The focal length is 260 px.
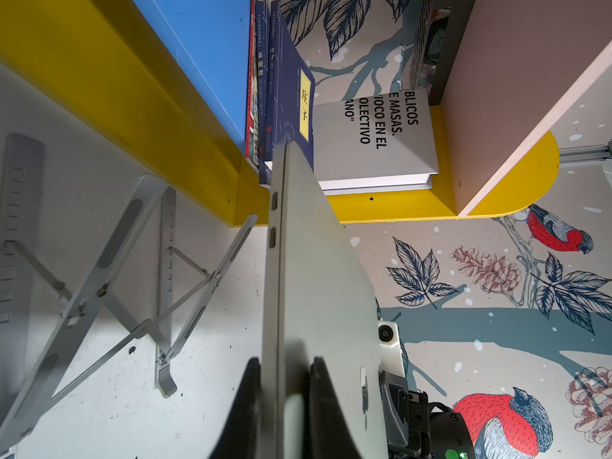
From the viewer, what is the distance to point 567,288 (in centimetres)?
73.2

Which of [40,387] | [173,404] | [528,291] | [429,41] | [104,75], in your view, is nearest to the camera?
[40,387]

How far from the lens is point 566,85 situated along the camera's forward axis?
197 millimetres

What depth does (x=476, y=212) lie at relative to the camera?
0.413 meters

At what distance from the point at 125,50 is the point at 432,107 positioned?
463 millimetres

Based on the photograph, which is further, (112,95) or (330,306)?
(112,95)

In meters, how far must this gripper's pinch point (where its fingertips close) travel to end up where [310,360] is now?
0.010

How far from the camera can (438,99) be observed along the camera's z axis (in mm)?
464

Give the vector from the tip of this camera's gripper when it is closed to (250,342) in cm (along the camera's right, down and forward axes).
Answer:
(-12.1, 19.2, 49.0)

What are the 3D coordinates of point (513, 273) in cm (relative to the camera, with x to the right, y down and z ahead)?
(57.0, 11.3, 76.8)

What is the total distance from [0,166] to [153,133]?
0.152 meters

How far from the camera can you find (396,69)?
633 mm

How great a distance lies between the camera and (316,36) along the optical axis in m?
0.563

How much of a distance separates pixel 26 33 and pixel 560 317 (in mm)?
1069

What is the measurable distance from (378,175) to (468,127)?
126 mm

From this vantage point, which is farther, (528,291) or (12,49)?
(528,291)

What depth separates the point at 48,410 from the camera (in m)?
0.195

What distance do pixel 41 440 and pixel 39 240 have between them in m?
0.148

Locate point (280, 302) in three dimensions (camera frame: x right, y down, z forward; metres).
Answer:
(-0.009, 0.021, 0.082)

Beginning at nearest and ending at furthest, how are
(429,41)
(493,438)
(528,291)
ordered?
(429,41)
(493,438)
(528,291)

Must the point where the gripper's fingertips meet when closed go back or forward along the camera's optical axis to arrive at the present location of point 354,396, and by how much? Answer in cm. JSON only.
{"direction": "forward", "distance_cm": 7.4}

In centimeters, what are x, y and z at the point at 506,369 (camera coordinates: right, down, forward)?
(50.0, 33.0, 70.2)

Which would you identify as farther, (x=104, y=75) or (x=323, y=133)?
(x=323, y=133)

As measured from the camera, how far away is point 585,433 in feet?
2.096

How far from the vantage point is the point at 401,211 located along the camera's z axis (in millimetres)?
439

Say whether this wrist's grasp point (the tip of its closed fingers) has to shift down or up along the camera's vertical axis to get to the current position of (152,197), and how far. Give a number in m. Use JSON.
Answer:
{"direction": "up", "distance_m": 0.068}

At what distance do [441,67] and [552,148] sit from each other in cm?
20.3
